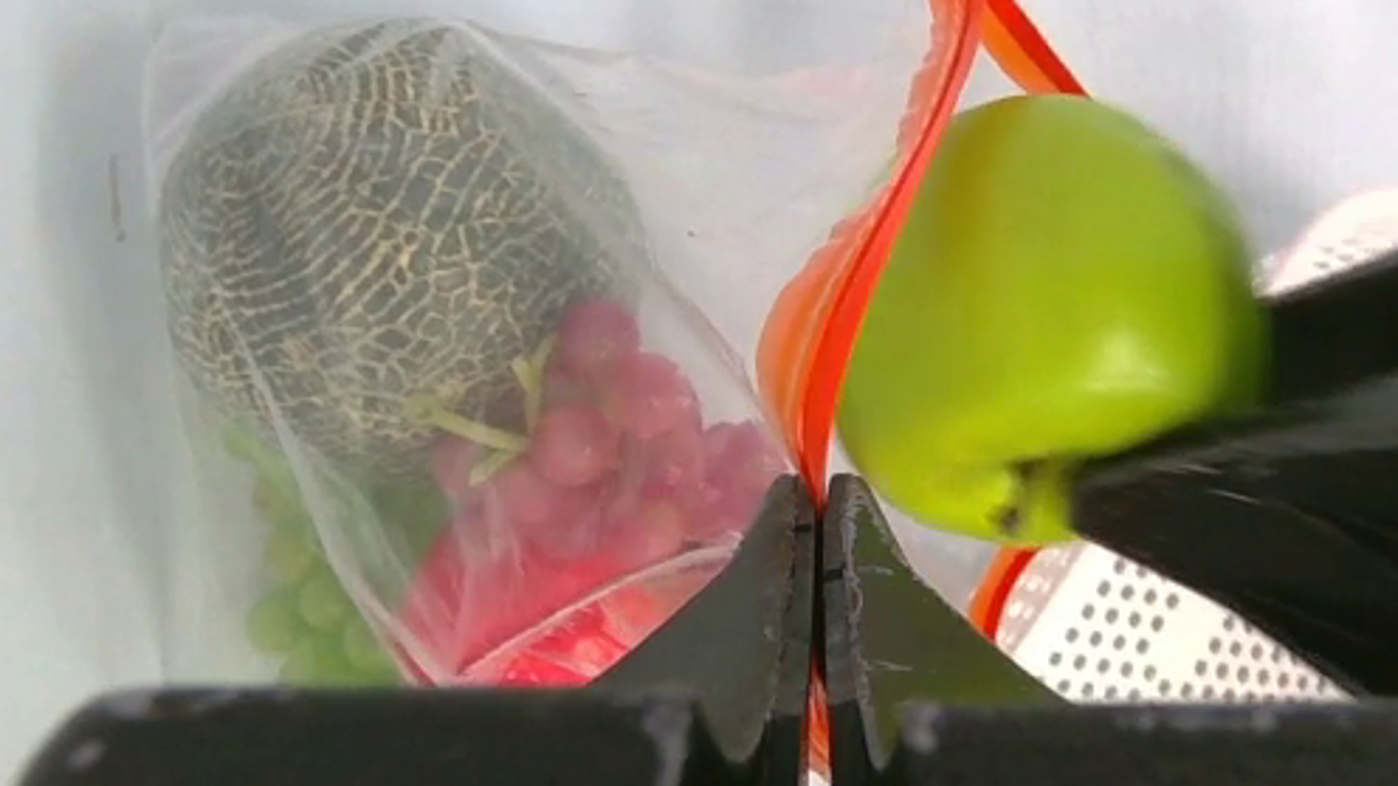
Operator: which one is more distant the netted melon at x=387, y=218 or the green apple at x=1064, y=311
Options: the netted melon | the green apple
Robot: the netted melon
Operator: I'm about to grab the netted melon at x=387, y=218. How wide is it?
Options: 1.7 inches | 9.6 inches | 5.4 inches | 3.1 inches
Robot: 5.4 inches
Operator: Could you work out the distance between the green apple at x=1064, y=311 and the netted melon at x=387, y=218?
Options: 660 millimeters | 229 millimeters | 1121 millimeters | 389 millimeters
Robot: 229 millimeters
